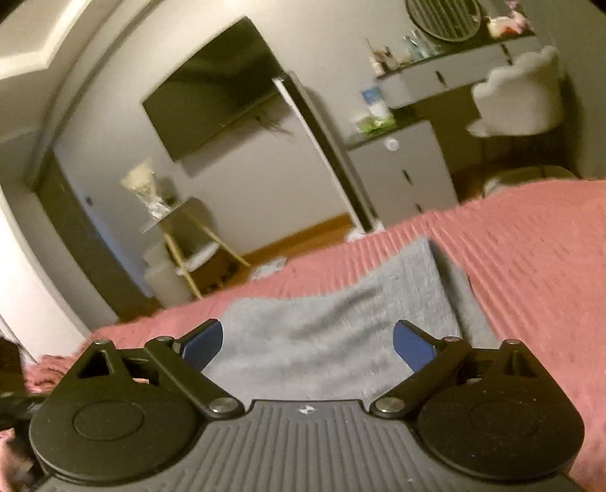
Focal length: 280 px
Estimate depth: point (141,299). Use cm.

278.2 cm

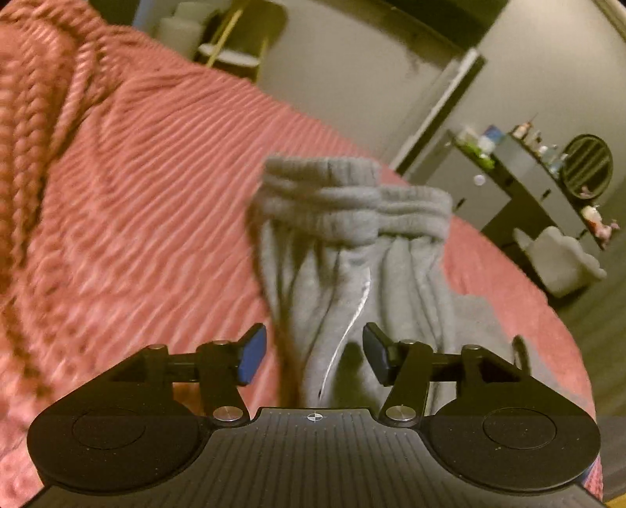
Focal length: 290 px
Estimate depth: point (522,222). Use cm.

128.4 cm

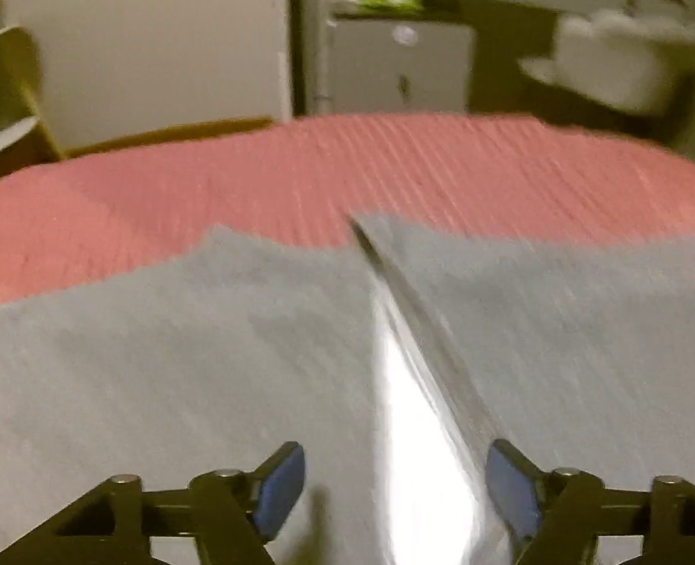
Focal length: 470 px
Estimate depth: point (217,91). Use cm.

172.1 cm

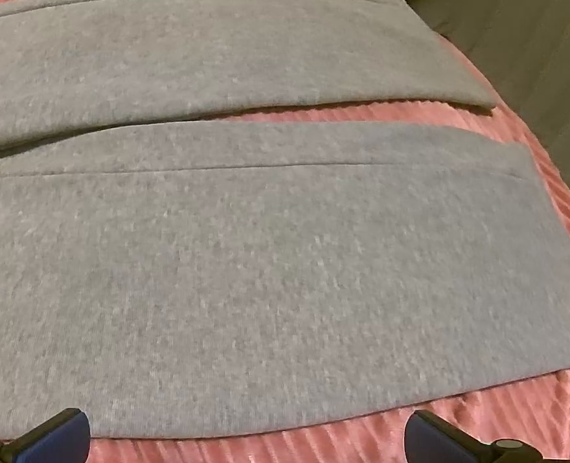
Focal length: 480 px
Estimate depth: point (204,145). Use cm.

45.0 cm

